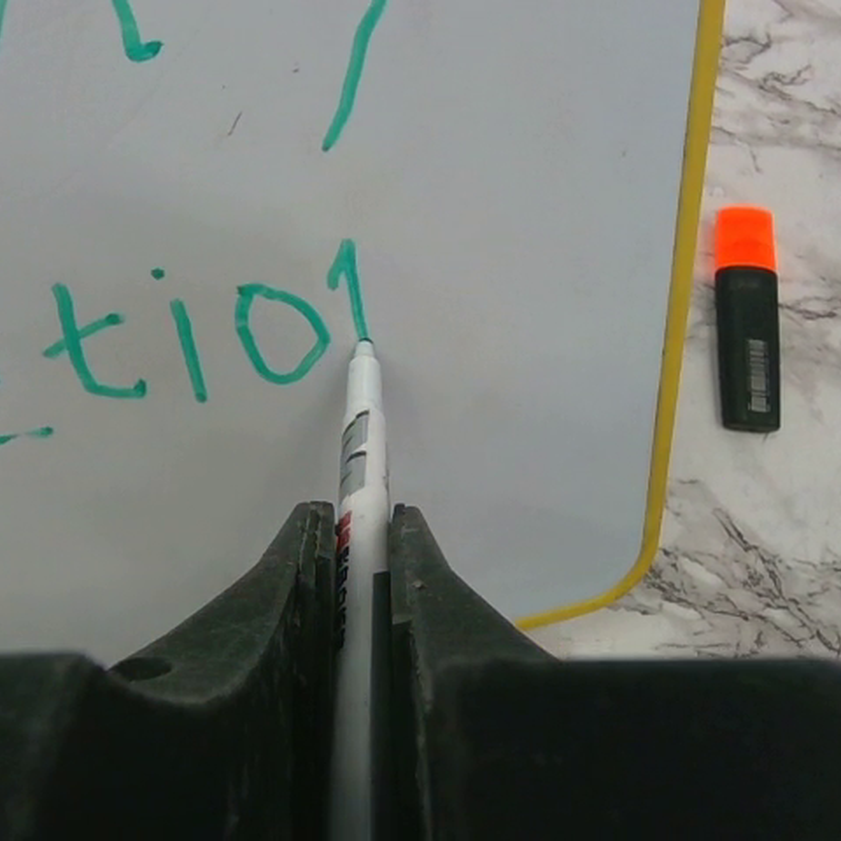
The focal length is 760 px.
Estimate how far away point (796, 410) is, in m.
0.331
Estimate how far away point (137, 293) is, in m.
0.171
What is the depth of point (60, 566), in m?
0.206
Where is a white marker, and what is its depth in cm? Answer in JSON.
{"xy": [358, 438], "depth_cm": 16.2}
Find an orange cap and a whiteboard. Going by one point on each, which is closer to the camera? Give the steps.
Orange cap: at (745, 239), depth ≈ 34.2 cm
Whiteboard: at (172, 526), depth ≈ 20.8 cm
Comparison: 20.8 < 34.2
Closer: whiteboard
